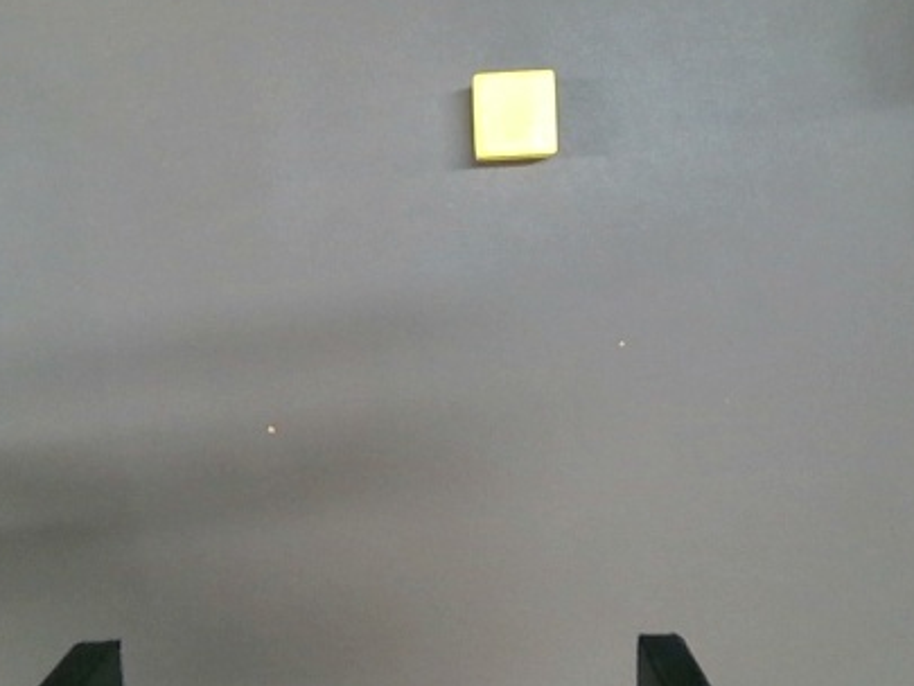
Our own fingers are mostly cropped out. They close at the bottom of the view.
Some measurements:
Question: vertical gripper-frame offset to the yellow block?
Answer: up by 15.0 centimetres

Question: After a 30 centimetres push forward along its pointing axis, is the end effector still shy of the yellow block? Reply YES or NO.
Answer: YES

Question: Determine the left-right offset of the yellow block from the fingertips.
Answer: right by 5.9 centimetres

